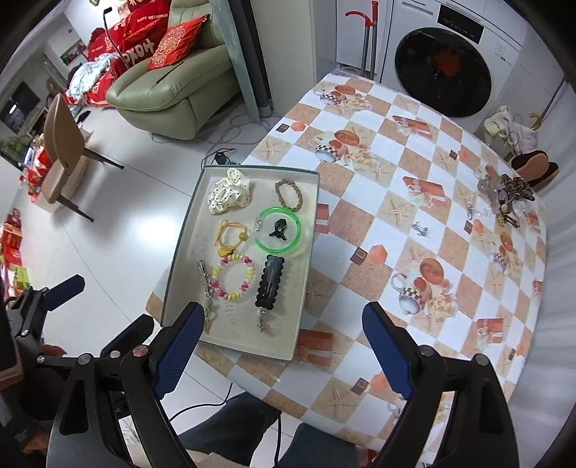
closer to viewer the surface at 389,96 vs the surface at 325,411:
The surface at 325,411.
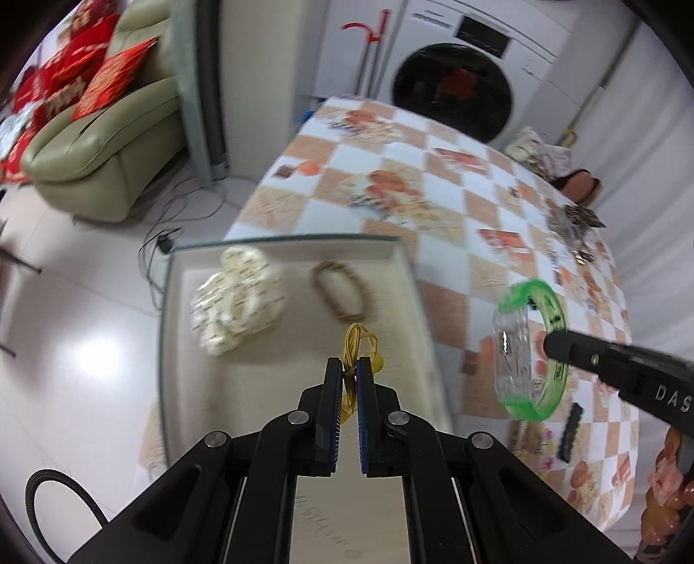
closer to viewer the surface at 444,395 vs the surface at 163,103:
The surface at 444,395.
